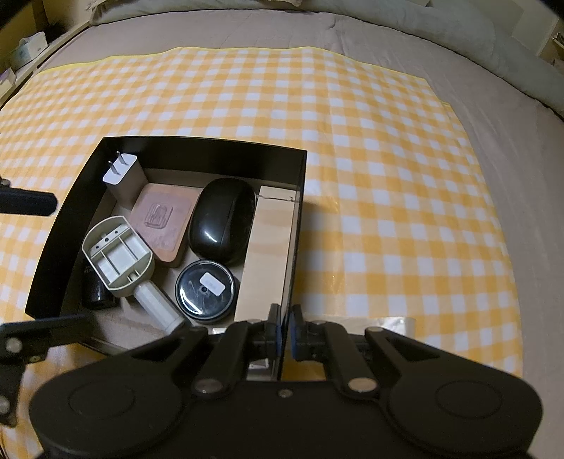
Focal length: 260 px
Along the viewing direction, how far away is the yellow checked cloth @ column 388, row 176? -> 0.284 m
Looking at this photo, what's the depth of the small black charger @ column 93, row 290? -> 0.174 m
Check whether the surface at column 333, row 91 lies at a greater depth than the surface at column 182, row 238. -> Yes
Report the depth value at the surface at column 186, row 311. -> 0.186 m
